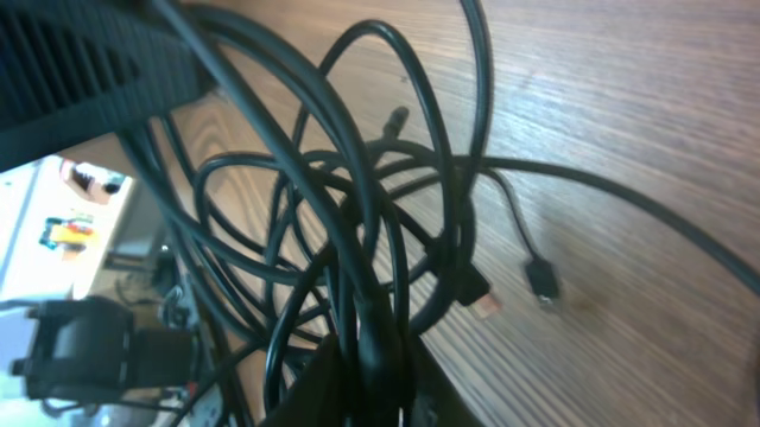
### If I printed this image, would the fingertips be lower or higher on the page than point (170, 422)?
higher

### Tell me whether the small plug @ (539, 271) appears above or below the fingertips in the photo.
above

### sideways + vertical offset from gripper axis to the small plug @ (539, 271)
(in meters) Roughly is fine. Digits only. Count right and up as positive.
[0.08, -0.04]

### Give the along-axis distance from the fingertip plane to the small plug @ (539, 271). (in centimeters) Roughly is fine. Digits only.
10

